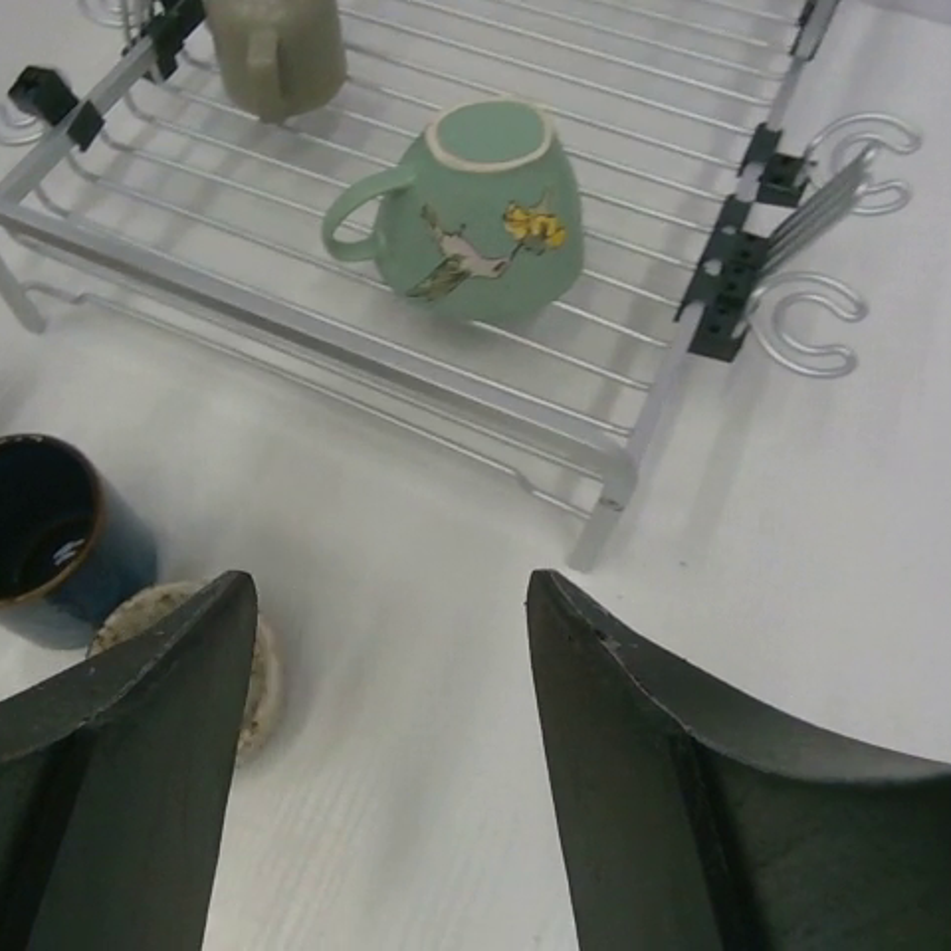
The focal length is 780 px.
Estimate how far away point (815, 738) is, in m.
0.076
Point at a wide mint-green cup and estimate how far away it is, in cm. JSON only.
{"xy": [478, 218], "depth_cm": 29.8}
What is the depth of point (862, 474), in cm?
34.8
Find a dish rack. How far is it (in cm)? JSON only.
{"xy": [153, 207], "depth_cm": 42.7}
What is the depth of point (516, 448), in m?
0.357
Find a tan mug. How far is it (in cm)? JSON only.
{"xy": [280, 48], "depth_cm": 35.9}
